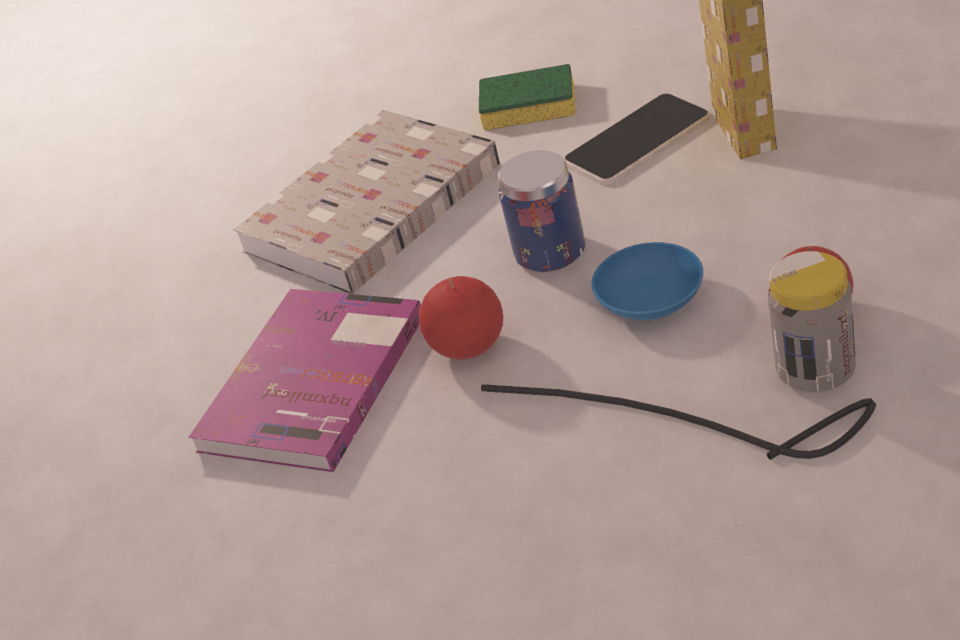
**Question:** Looking at this photo, what's the depth of the bowl at (647, 280)? [m]
**Answer:** 1.43 m

**Question:** Distance, the book at (308, 379) to the phone at (636, 138)? [m]
**Answer:** 0.47 m

**Question:** At what distance from the camera does the jar at (812, 321) appear? [m]
**Answer:** 1.22 m

